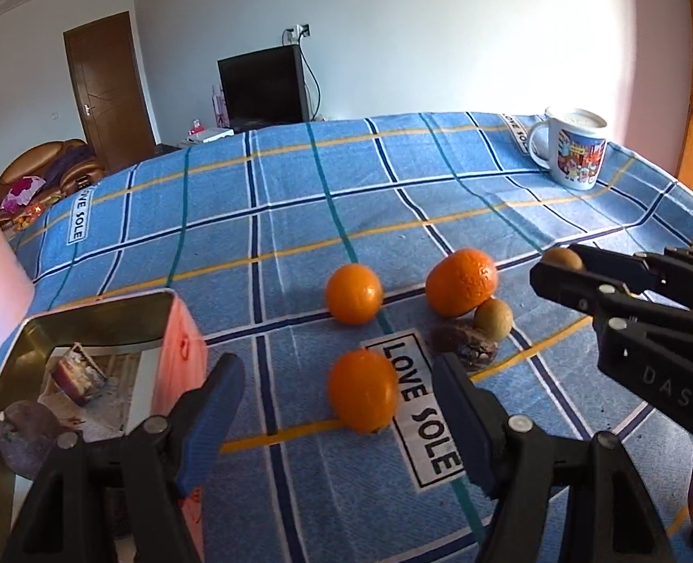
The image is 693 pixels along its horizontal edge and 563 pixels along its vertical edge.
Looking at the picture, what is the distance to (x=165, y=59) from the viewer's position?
240.4cm

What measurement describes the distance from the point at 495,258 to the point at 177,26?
3.269 m

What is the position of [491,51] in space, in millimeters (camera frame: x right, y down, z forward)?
(528, -814, 875)

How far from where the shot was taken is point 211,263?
26.6cm

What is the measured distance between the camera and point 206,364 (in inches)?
7.40

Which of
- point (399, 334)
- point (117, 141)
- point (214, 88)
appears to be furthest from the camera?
point (117, 141)

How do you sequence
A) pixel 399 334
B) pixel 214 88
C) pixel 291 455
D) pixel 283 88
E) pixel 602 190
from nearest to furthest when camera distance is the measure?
pixel 291 455 → pixel 399 334 → pixel 602 190 → pixel 283 88 → pixel 214 88

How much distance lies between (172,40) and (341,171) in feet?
10.633

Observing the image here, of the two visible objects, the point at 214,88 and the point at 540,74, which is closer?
the point at 540,74

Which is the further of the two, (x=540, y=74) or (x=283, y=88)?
(x=283, y=88)

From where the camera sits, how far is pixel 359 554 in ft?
0.334

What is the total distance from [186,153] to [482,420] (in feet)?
1.336

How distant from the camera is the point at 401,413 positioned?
0.157 m

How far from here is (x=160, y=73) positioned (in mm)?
2612

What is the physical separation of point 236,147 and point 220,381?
0.335m

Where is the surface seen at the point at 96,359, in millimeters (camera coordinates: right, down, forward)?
(-181, 59, 184)

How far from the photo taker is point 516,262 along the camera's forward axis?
0.787ft

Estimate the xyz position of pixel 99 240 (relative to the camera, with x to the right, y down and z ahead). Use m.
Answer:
(-0.284, -0.046, 0.298)

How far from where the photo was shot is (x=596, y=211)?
0.995 feet

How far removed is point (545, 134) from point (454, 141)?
0.505 feet

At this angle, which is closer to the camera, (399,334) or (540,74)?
(399,334)

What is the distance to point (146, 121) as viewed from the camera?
326.5cm

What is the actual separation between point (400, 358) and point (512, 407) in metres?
0.071
